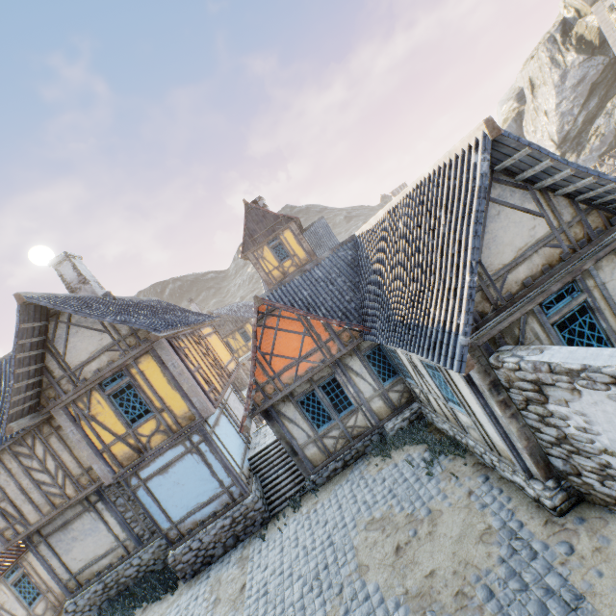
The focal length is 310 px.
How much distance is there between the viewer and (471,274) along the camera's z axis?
15.7 ft

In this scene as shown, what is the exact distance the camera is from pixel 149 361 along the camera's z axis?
10023 mm

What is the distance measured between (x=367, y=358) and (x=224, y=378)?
656 centimetres

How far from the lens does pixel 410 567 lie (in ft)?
20.3

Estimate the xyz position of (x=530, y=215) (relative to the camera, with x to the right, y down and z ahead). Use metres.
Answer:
(4.19, -1.75, 5.79)

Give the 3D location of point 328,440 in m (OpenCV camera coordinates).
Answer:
(0.70, 4.47, 10.41)

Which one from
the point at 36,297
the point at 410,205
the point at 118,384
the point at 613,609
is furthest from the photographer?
the point at 118,384

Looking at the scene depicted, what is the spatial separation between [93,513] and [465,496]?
12665 millimetres

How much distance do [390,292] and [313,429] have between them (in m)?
5.37

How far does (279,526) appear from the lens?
31.8ft

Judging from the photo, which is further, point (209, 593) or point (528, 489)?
point (209, 593)

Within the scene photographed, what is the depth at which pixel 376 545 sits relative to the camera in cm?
707

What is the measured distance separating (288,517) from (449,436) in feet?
18.6

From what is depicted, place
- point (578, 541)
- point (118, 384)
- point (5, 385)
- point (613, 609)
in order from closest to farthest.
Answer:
point (613, 609) < point (578, 541) < point (118, 384) < point (5, 385)

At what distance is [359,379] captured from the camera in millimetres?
10453

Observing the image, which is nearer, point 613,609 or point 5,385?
point 613,609

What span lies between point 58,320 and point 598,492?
13.6 meters

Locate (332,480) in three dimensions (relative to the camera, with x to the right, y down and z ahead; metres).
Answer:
(0.81, 5.69, 10.14)

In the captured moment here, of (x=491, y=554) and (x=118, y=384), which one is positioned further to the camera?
(x=118, y=384)

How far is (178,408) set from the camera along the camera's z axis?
1014cm

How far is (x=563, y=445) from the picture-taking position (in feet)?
16.7

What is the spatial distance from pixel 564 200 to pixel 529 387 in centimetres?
368

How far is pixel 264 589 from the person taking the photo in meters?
7.84
